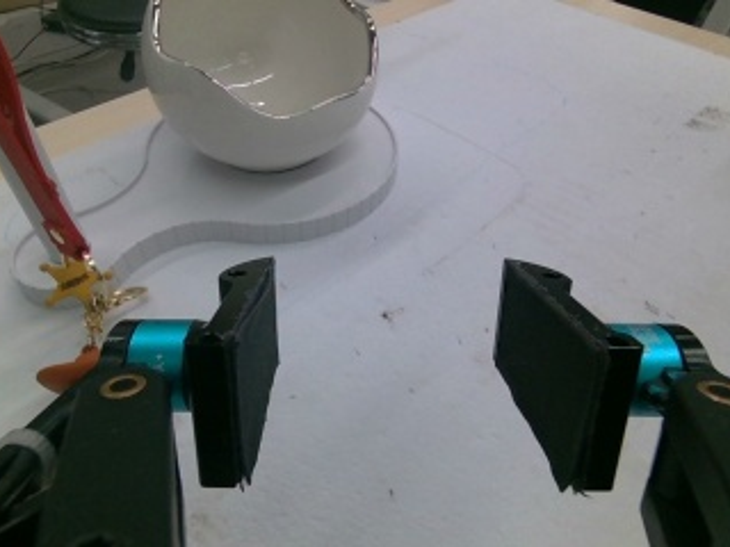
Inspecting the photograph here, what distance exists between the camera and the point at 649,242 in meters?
0.314

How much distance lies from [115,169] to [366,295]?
0.598 feet

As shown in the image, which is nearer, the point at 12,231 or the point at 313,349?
the point at 313,349

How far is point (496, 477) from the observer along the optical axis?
0.679 feet

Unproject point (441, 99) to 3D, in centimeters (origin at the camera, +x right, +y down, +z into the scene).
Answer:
(6.3, -14.4, 41.2)

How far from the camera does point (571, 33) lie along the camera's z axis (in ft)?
1.728

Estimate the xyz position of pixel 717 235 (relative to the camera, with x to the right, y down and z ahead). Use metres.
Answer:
(0.223, -0.024, 0.324)

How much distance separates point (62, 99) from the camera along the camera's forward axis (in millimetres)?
1605

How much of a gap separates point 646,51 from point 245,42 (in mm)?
412

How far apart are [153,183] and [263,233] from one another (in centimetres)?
7.9

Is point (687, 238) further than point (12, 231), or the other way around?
point (687, 238)

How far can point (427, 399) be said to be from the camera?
228mm

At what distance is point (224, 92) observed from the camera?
0.242 m

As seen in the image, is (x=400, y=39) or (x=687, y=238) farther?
(x=400, y=39)

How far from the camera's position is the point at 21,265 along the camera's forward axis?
24.5 centimetres

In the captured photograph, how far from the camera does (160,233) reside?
26.8 centimetres

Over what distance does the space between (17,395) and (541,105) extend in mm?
414

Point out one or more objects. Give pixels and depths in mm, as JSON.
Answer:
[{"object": "keychain charm", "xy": [87, 299], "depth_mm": 220}]
